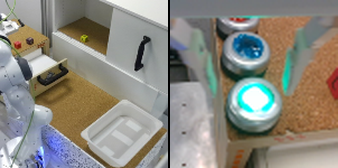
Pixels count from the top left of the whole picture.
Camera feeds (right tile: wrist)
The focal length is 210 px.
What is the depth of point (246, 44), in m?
0.291
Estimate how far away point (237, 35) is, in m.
0.302
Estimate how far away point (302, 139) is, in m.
0.292
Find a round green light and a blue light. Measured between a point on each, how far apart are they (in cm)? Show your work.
Round green light: pixel (253, 100), depth ~ 24.6 cm
Blue light: pixel (245, 51), depth ~ 28.7 cm
Gap in the image plane ~ 6.6 cm
Depth gap = 28.7 - 24.6 = 4.1 cm
Total distance = sqrt(gap in the image plane**2 + depth gap**2) = sqrt(6.6**2 + 4.1**2) = 7.8 cm
